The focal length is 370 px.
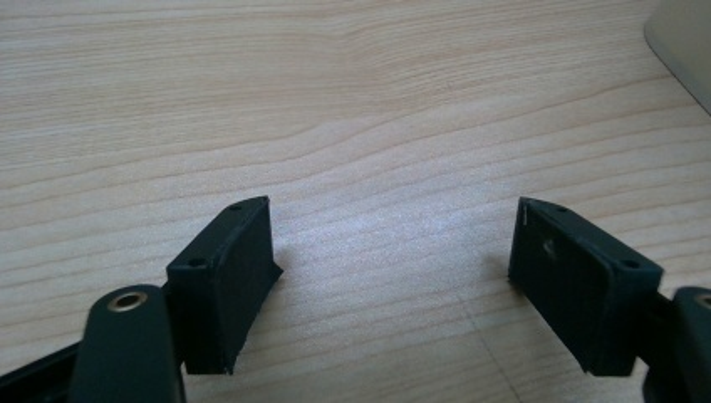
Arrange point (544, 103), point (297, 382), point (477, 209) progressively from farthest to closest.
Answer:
1. point (544, 103)
2. point (477, 209)
3. point (297, 382)

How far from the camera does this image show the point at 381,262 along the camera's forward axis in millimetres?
108

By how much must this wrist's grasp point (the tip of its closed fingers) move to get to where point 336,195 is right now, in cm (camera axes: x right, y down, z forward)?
(-1.6, -1.0, 0.5)

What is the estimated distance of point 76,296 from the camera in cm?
10.3

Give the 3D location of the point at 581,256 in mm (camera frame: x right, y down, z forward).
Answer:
(43, 10, 70)

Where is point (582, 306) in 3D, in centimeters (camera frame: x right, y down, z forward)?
(4.4, 2.0, 7.0)

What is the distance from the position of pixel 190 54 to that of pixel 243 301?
0.123m

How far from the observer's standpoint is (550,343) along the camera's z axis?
3.81 inches

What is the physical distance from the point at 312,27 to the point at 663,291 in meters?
0.157

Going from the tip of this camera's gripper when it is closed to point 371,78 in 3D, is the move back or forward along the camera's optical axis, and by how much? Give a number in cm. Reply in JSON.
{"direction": "forward", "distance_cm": 3.1}

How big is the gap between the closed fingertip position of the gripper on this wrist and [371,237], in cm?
0.6

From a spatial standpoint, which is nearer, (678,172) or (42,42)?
(678,172)

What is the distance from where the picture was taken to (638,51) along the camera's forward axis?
153mm

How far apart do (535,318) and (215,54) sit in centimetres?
15.3

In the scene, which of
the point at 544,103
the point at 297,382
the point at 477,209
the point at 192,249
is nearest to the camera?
the point at 192,249

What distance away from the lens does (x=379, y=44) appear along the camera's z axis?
15.5 cm

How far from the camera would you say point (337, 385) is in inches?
3.62

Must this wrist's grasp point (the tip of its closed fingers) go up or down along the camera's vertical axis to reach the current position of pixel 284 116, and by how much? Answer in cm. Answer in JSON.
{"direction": "up", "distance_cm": 3.9}

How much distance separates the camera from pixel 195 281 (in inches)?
2.43

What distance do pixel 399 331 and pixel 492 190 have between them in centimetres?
5.5

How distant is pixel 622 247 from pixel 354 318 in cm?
6.4

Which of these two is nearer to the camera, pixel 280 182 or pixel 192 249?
pixel 192 249

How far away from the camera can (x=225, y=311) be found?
0.216 ft

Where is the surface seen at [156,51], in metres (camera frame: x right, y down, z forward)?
(-0.084, -0.064, 0.153)

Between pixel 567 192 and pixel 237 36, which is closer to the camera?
pixel 567 192

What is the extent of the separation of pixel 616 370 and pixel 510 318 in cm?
3.2

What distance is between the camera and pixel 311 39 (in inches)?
6.15
